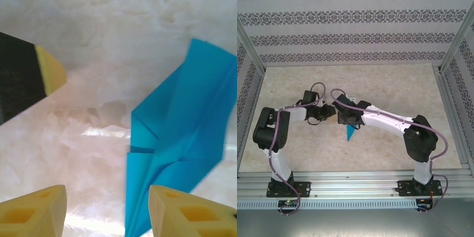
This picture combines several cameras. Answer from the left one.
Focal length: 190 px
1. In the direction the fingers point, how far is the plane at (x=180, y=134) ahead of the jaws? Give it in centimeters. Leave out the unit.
8.6
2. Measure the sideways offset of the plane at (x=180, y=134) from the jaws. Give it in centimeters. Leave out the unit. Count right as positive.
6.8
